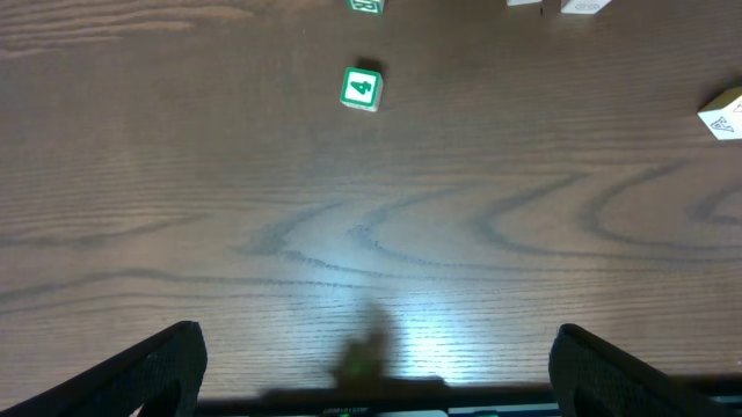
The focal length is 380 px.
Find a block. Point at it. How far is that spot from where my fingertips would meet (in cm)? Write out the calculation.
Where the fingertips would meet: at (370, 342), depth ≈ 9.5 cm
Block: at (720, 115), depth ≈ 29.8 cm
Forward = object depth - fingertip depth = 29.8 - 9.5 = 20.3 cm
Right of the fingertips ≈ 27.8 cm
Down from the fingertips ≈ -10.9 cm
Distance = √(forward² + right² + down²) = √(20.3² + 27.8² + (-10.9)²) = 36.1 cm
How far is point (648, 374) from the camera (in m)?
0.07
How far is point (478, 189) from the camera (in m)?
0.35
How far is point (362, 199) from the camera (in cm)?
36.0
